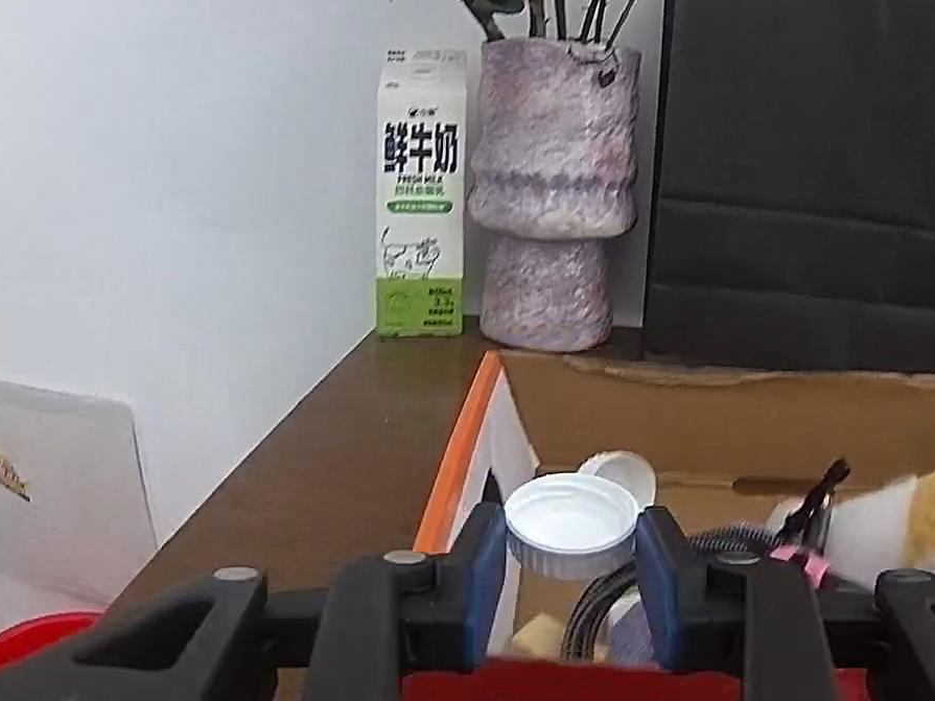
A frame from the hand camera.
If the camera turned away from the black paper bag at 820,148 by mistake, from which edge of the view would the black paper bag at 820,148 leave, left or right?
Right.
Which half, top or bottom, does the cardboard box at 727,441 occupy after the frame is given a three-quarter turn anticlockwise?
Bottom.
